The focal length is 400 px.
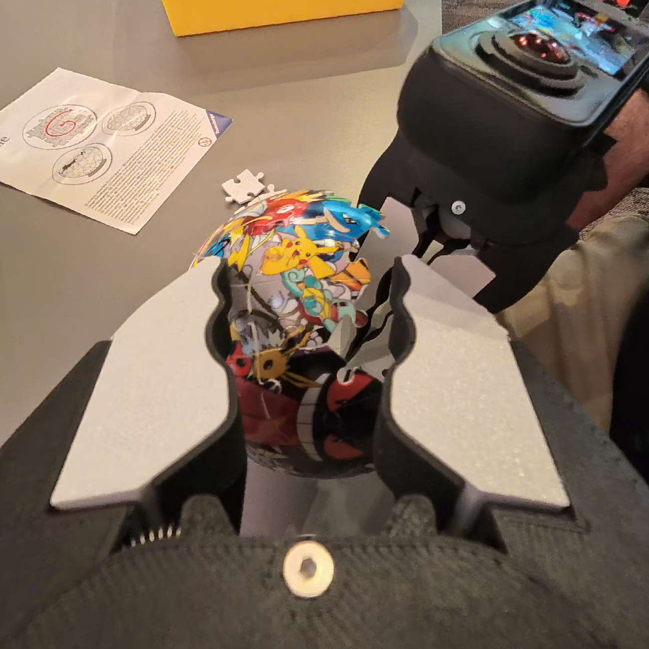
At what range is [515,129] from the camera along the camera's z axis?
3.32 inches

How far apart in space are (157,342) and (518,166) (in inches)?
3.54

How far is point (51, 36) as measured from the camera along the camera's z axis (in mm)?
409

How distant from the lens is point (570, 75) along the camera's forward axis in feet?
0.285

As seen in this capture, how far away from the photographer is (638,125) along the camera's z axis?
18.1cm

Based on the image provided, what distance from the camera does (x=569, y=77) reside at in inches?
3.42

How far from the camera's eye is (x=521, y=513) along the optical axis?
0.206 ft

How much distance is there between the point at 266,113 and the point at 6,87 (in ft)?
0.870

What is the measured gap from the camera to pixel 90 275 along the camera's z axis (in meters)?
0.276

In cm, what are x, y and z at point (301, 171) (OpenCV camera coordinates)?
(-2.0, -13.1, 32.4)

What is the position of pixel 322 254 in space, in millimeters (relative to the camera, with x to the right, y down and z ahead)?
(-1, -25, 136)

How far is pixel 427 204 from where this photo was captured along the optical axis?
0.180 metres

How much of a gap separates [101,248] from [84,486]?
10.72 inches

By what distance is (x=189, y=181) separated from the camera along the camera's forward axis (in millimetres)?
318

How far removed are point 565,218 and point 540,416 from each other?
111mm

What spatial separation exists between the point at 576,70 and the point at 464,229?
0.110 m

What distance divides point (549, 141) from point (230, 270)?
0.331 ft

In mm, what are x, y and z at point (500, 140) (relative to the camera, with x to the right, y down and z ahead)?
(39, -42, 87)
